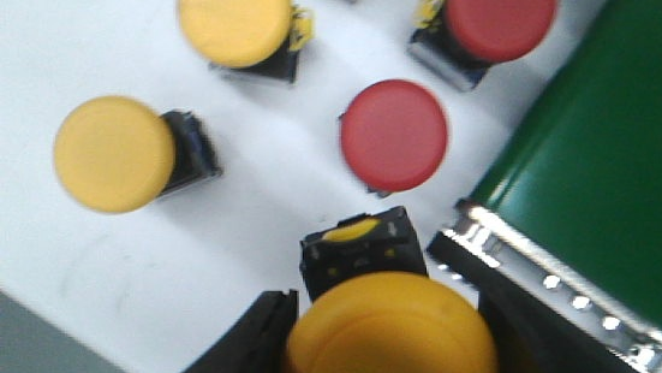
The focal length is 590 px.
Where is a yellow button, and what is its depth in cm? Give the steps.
Position in the image: (113, 149)
Endpoints: (114, 96), (114, 212)
Size in pixels = 212 - 96 = 116 px
Actual size: about 3.8 cm
Depth = focal length * actual size / size in pixels = 590 * 3.8 / 116 = 19.3 cm
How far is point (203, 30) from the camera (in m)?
0.194
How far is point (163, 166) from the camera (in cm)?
19.6
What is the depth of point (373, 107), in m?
0.199
